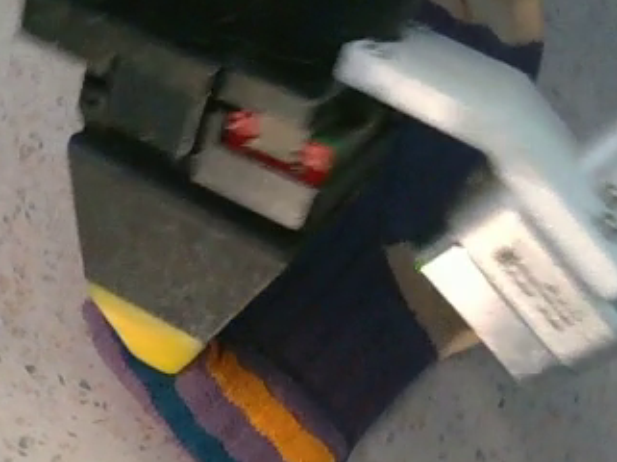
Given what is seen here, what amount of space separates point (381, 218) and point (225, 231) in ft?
0.38

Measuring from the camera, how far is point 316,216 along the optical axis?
156 mm

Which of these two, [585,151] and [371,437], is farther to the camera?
[371,437]

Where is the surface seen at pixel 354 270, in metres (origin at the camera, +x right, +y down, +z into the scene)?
(0.015, 0.014, 0.261)

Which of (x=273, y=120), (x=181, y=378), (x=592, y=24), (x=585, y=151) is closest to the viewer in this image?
(x=273, y=120)

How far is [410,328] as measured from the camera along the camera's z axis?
0.853 feet

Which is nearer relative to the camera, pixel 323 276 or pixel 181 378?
pixel 181 378

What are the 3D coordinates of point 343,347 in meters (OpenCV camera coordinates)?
(0.011, 0.038, 0.247)

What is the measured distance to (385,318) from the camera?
25.8 centimetres

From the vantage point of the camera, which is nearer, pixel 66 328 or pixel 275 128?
pixel 275 128

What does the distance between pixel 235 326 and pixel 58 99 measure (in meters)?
0.11

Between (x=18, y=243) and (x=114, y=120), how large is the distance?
0.388 feet

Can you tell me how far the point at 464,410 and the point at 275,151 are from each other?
0.16m

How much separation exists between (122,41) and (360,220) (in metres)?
0.15

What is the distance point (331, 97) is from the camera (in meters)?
0.14

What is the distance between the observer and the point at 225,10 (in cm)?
15.3

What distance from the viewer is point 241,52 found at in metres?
0.14

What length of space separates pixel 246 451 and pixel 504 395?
10.9 centimetres

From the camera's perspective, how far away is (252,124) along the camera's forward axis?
13.9cm

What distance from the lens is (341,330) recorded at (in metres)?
0.25

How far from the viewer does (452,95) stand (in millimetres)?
147

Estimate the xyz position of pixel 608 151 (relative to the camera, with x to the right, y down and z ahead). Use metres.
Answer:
(0.062, -0.016, 0.171)

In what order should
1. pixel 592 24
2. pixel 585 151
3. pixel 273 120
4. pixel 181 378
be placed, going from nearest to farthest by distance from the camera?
1. pixel 273 120
2. pixel 585 151
3. pixel 181 378
4. pixel 592 24
